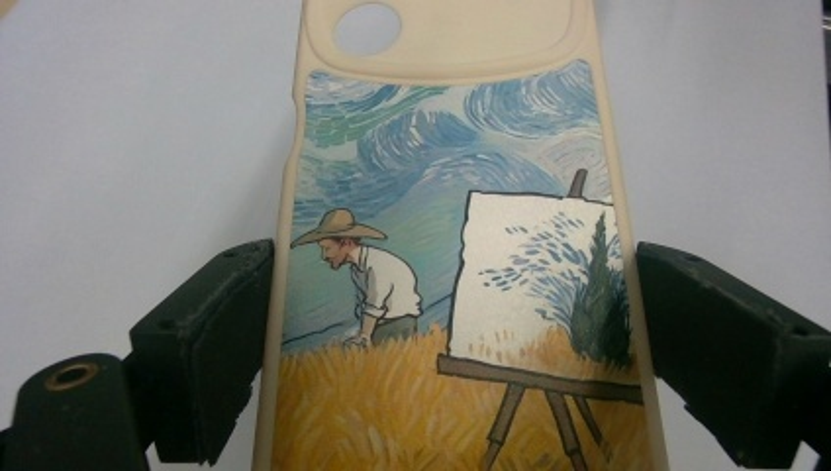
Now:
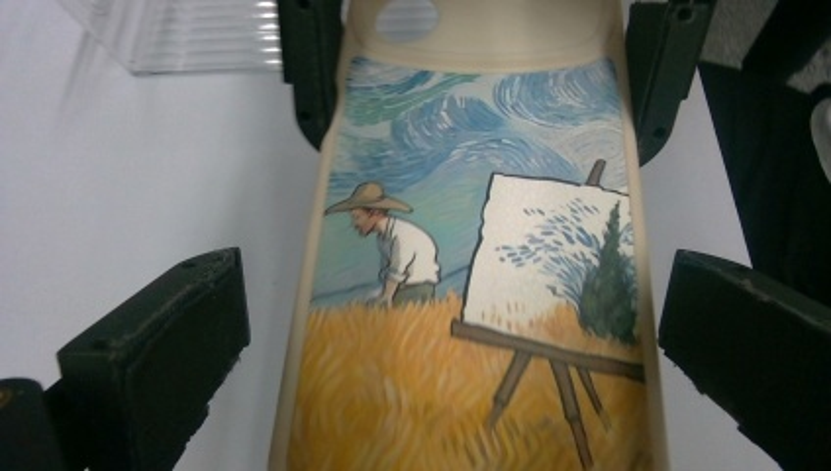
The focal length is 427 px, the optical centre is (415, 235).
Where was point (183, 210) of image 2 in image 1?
[281, 52]
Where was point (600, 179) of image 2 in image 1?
moved
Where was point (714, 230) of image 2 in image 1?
[802, 211]
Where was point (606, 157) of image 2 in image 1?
moved
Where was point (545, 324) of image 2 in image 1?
moved
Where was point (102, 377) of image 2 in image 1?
on the gripper
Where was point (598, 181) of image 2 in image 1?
moved
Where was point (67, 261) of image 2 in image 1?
[164, 66]
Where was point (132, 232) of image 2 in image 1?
[229, 57]
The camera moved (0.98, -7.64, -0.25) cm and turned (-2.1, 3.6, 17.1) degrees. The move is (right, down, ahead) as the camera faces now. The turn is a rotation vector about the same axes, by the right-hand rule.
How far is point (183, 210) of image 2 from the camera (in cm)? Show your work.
Same point in image 1: (281, 52)
Lens distortion: small
With the camera's turn undone = (281, 52) rotated by (2.1, -3.6, -17.1) degrees = (196, 82)
Shift in y = 82 - 210 = -128 px
Pixels from centre = 82 - 235 = -153 px
Depth = (focal length · move down - pixels from centre · move ahead) / shift = (427 · (-7.64) - (-153) · (-0.25)) / (-128) = (-3262.28 - 38.25) / (-128) = -3300.53 / (-128) = 25.8 cm
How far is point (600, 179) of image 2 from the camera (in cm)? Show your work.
Same point in image 1: it moved, so can't triangulate
Depth by eye ≈ 9.8 cm
